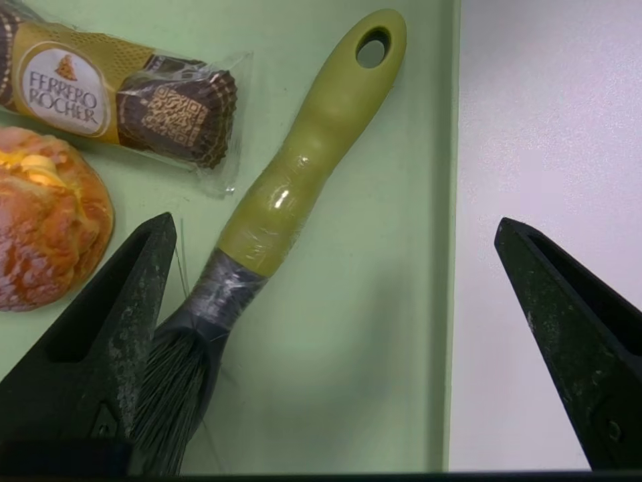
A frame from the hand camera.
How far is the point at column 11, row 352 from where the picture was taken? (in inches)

8.0

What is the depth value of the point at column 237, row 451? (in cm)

20.8

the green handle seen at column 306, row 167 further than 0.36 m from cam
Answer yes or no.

no

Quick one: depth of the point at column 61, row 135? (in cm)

18.9

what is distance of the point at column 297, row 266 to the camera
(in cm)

19.7

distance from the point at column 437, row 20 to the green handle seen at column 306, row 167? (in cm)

8.8

